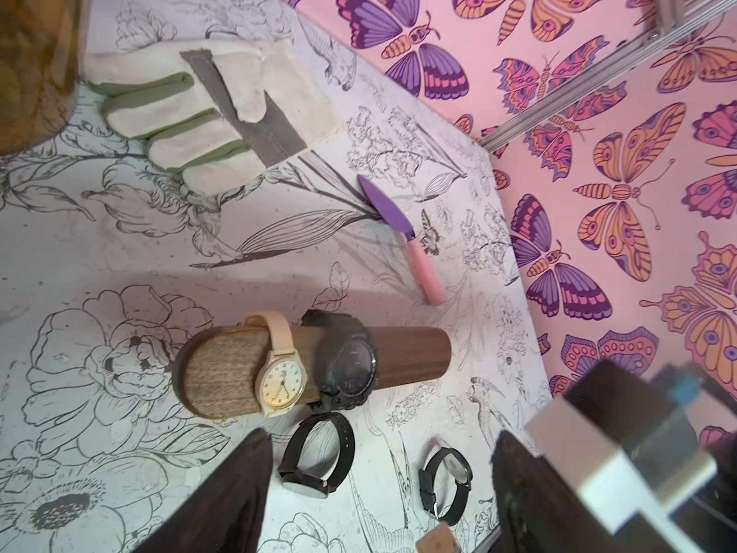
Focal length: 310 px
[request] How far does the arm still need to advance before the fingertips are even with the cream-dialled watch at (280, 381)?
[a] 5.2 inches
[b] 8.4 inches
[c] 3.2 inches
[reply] c
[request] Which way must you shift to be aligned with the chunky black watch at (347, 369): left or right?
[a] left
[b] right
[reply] a
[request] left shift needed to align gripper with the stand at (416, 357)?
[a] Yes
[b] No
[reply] b
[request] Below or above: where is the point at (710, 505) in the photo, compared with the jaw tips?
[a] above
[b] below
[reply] b
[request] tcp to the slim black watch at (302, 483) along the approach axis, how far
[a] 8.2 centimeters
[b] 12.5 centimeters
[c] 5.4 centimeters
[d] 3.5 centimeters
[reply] a
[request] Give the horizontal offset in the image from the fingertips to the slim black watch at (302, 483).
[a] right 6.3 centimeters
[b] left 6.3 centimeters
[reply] b
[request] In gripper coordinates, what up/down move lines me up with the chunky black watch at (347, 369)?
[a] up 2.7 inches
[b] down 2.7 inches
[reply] b
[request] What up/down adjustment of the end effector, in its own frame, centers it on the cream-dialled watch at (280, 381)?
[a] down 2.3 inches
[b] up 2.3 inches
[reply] a
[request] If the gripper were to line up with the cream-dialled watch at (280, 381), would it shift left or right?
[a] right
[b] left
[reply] b
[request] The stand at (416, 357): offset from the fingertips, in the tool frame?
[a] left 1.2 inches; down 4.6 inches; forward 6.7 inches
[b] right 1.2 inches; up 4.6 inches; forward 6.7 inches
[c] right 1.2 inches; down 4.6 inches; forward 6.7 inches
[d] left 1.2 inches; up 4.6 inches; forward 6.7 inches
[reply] c
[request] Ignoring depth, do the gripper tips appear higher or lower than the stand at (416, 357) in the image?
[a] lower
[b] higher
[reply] a
